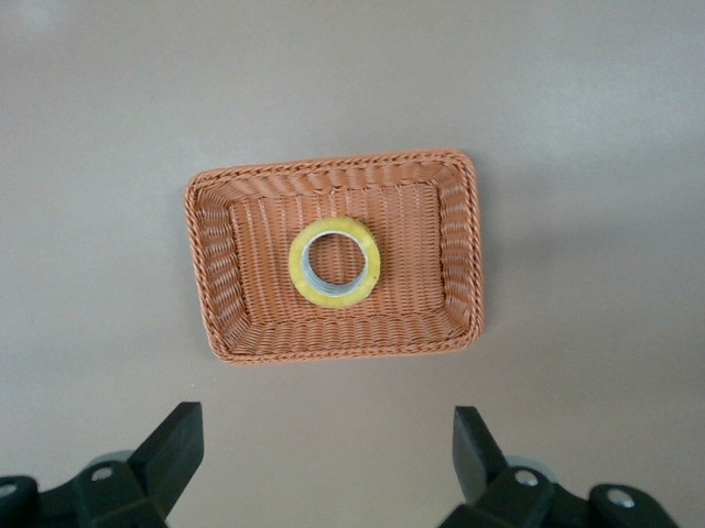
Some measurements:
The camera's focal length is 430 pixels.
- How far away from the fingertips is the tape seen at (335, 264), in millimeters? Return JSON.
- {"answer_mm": 417}
